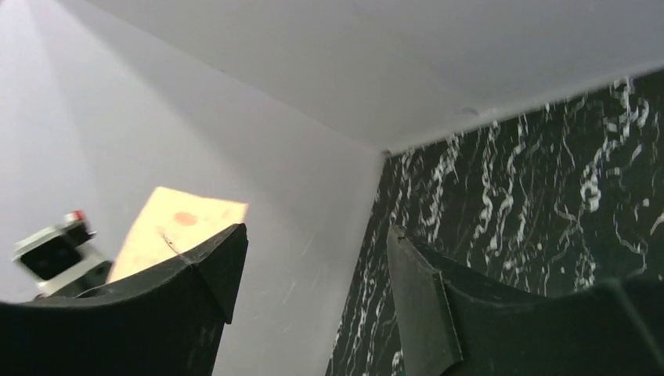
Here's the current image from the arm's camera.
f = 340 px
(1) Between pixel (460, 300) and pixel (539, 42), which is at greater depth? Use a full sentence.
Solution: Of pixel (460, 300) and pixel (539, 42), the more remote from the camera is pixel (539, 42).
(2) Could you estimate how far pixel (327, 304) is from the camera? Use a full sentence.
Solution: Seen from the camera, pixel (327, 304) lies at a depth of 37 in.
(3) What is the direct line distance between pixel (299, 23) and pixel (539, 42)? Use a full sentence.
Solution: Measured in 3D, the distance from pixel (299, 23) to pixel (539, 42) is 16 in.
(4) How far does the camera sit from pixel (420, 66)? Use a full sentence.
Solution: The depth of pixel (420, 66) is 25 in.
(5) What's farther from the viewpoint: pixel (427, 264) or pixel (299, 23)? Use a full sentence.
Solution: In this photo, of pixel (427, 264) and pixel (299, 23), the more distant one is pixel (299, 23).
